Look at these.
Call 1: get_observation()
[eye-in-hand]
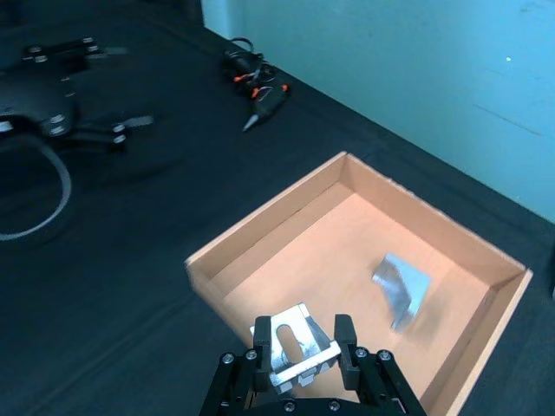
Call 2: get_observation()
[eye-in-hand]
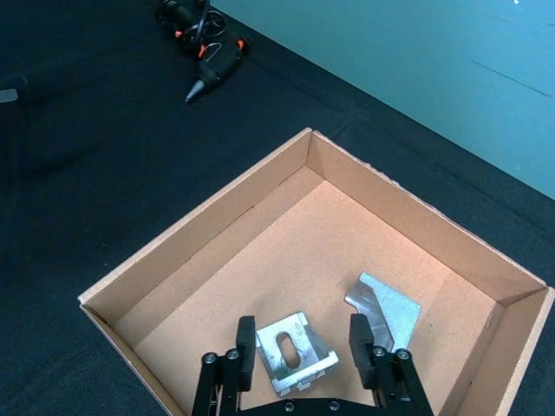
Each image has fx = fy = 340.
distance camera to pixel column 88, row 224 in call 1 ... 32 cm
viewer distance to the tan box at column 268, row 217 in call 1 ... 31 cm
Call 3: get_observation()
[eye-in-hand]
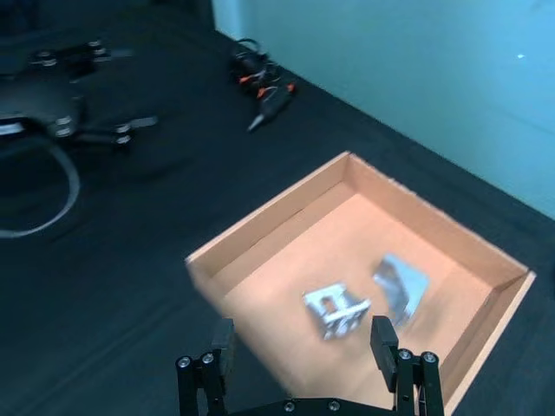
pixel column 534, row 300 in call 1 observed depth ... 31 cm
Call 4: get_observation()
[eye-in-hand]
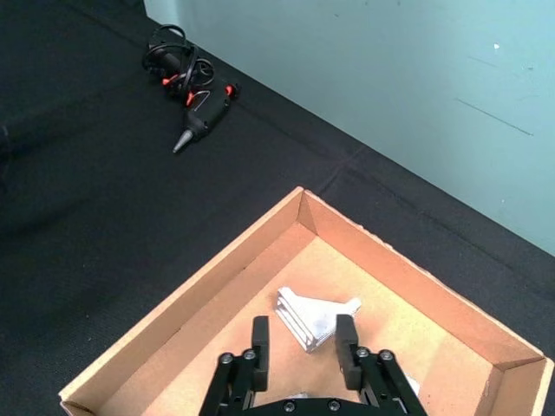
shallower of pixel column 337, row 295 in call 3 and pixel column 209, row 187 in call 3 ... Pixel column 337, row 295 in call 3
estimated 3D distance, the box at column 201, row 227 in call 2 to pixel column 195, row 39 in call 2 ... 23 cm
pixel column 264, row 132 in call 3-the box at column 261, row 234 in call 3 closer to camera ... The box at column 261, row 234 in call 3
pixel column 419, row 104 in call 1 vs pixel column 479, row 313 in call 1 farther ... Pixel column 419, row 104 in call 1
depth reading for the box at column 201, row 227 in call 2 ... 23 cm
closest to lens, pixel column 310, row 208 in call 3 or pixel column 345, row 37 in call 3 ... Pixel column 310, row 208 in call 3
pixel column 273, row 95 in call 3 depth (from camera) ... 45 cm
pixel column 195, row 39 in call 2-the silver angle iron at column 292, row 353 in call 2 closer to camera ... The silver angle iron at column 292, row 353 in call 2
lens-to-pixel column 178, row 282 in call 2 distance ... 23 cm
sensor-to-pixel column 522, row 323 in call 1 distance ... 29 cm
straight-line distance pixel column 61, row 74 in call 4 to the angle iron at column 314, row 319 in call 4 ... 39 cm
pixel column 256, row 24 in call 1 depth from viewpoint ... 91 cm
